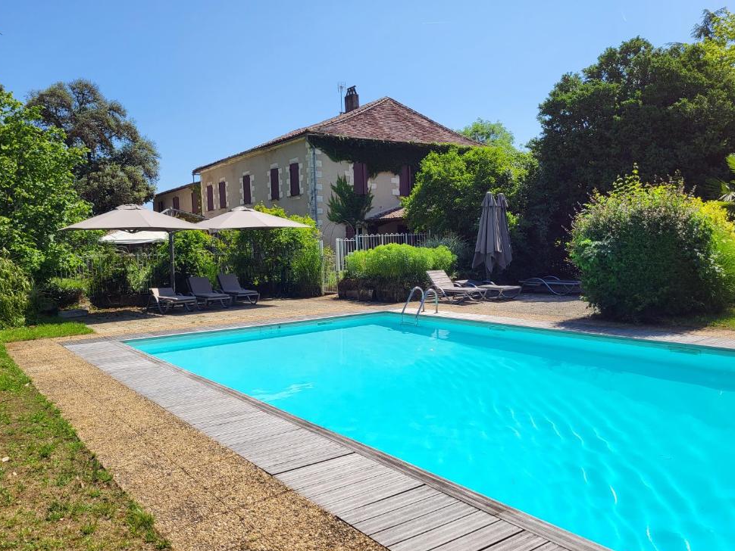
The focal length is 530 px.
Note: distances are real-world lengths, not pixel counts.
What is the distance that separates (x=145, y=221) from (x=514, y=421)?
960cm

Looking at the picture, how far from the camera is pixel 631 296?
978cm

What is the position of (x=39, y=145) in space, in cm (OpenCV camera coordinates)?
(-752, -298, 1216)

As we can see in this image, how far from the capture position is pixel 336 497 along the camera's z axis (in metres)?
3.03

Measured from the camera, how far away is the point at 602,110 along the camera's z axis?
17.4 m

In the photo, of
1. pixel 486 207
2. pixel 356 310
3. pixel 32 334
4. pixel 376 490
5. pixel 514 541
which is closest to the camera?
pixel 514 541

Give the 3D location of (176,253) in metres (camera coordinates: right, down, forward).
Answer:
(-5.45, -0.64, 15.09)

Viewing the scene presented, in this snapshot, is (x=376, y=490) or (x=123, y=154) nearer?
(x=376, y=490)

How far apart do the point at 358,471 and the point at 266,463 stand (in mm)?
652

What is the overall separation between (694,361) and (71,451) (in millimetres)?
7709

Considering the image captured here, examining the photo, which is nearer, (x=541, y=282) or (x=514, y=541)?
(x=514, y=541)

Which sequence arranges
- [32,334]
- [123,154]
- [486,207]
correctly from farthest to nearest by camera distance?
[123,154], [486,207], [32,334]

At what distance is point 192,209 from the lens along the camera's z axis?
3677cm

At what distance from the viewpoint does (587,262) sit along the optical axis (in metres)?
10.1

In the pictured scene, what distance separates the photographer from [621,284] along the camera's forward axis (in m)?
9.81

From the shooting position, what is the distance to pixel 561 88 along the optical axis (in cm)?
1875

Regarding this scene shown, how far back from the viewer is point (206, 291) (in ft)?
47.3

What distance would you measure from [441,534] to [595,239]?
8.90 meters

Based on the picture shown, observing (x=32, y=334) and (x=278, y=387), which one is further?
(x=32, y=334)

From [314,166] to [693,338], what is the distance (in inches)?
682

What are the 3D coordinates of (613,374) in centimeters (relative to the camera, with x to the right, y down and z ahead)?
(338, 136, 729)

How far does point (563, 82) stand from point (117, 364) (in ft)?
57.4

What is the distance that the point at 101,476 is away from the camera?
11.0ft
